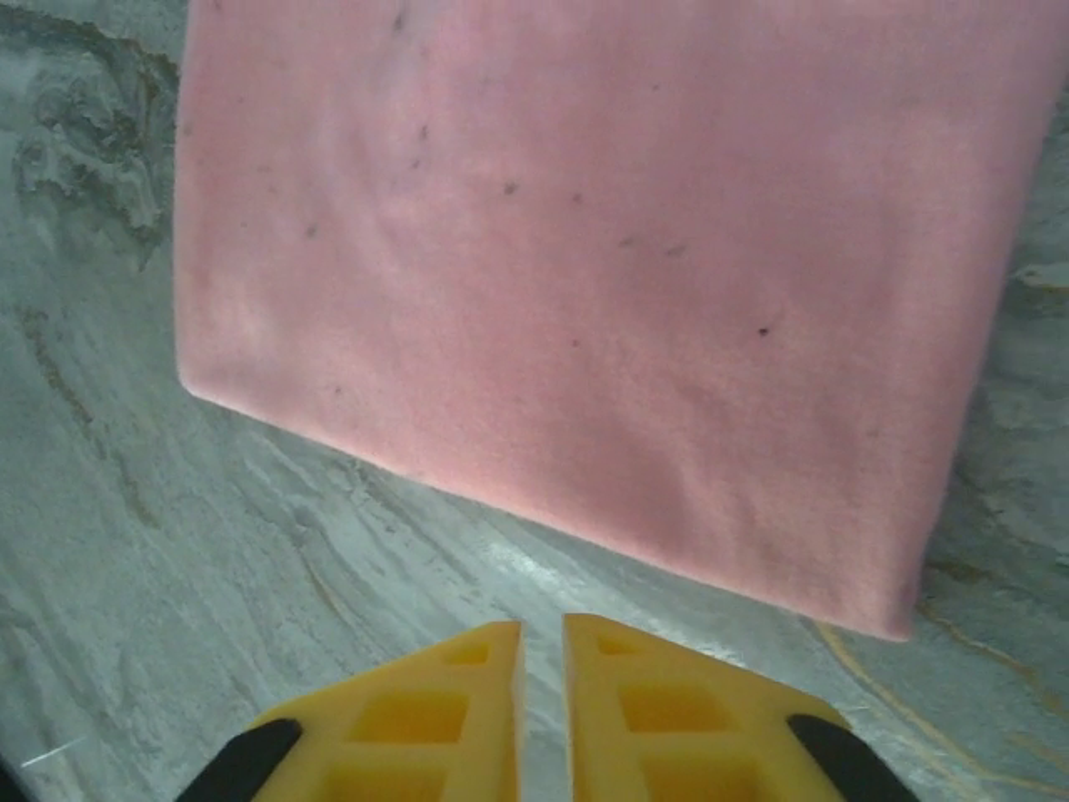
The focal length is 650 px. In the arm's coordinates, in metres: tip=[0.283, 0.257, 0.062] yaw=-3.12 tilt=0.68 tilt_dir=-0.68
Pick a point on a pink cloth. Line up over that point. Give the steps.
Pink cloth: pixel (637, 274)
Going straight down, the gripper lands at: (660, 569)
Error right in the picture ≈ 0.001 m
Error up in the picture ≈ 0.058 m
Picture right, in the arm's axes = (cos(yaw), sin(yaw)) = (cos(-3.12), sin(-3.12)) = (-1.000, -0.022)
Picture up, in the arm's axes = (-sin(yaw), cos(yaw)) = (0.022, -1.000)
Move = error right · picture right + error up · picture up = 0.001 · (-1.000, -0.022) + 0.058 · (0.022, -1.000) = (0.000, -0.058) m
Target = tip + move = (0.283, 0.257) + (0.000, -0.058) = (0.283, 0.199) m
Distance to move = √(0.000² + (-0.058)²) = 0.058 m
Lined up before moving (within 0.02 m)? 0.058 ≥ 0.02, so no
